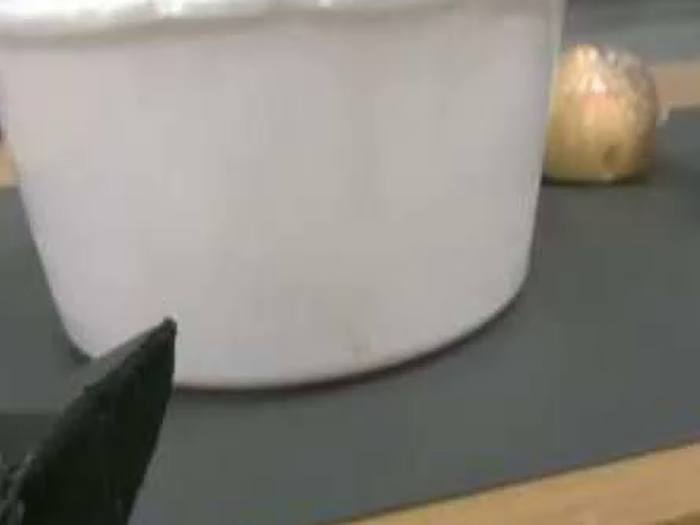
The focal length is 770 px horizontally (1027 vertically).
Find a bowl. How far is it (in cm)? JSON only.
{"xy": [280, 173], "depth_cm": 21.3}
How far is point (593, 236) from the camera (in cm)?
36.1
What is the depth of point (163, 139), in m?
0.210
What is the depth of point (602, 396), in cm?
24.0
